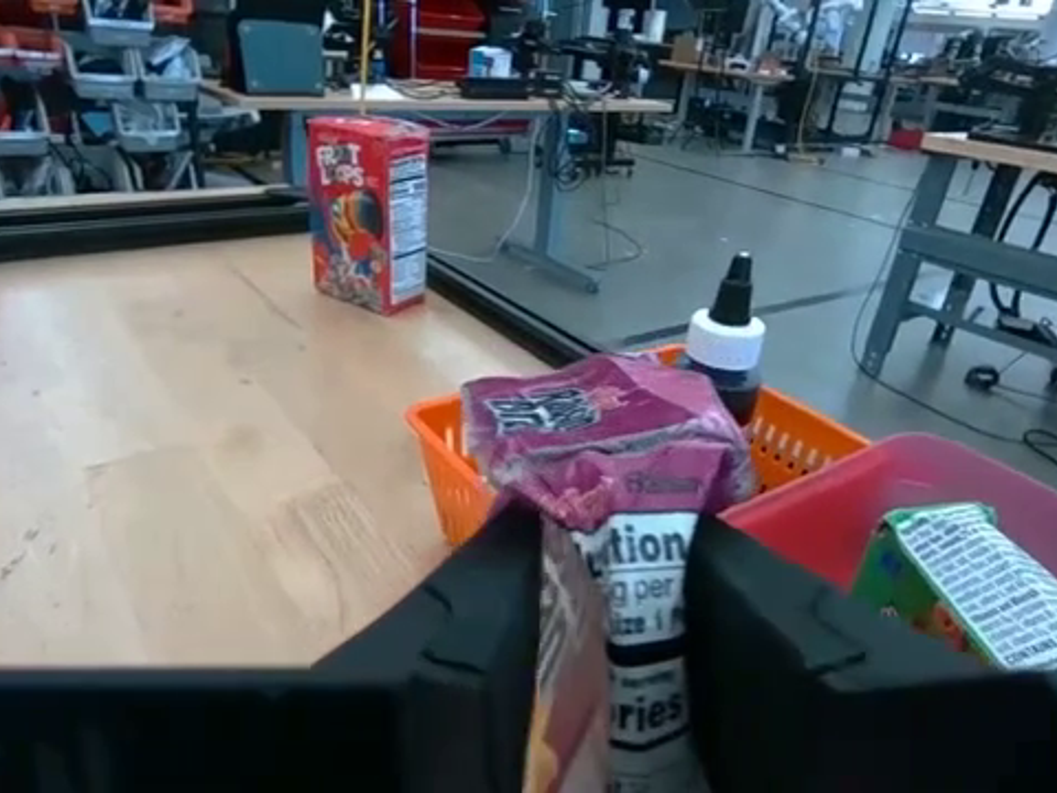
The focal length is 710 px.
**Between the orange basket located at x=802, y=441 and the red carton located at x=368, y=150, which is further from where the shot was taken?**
The red carton, I'd say.

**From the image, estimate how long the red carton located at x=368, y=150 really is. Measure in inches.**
5 in, roughly.

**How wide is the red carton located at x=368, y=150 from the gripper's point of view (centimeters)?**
About 8 cm, judging by the image.

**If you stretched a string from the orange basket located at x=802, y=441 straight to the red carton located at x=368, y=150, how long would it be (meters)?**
Roughly 0.31 m in a straight line.

